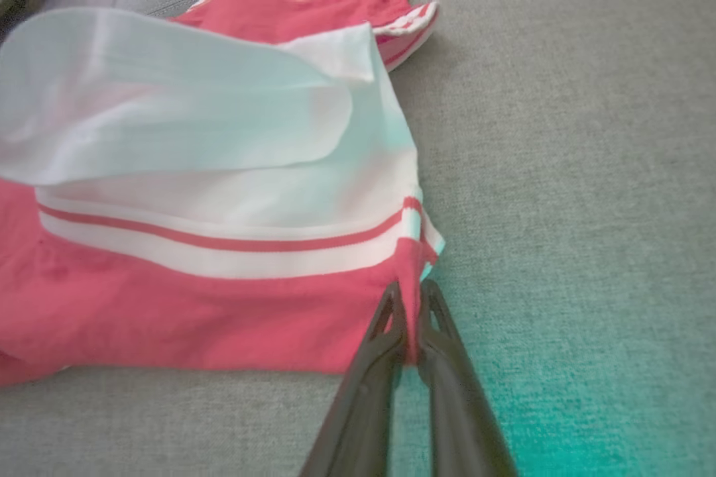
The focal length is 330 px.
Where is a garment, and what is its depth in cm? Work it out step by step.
Location: (205, 219)
Edge pixels: (213, 34), (213, 368)
Span in the image = 368 - 34 = 334 px
Actual span ~ 10.8 cm
Distance = focal length * actual span / span in the image = 330 * 10.8 / 334 = 10.7 cm
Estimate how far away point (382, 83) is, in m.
0.11
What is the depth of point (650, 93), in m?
0.13
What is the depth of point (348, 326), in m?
0.10
